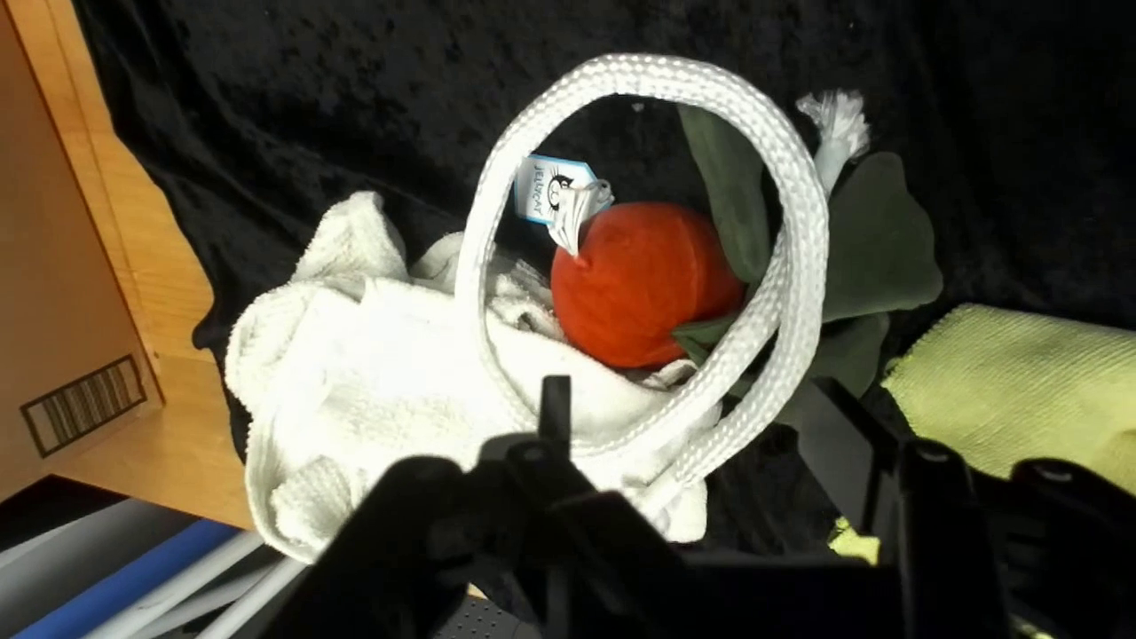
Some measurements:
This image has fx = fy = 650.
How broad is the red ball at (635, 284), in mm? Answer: That'd be about 72 millimeters.
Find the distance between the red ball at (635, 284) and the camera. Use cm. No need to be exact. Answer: 25 centimeters from the camera.
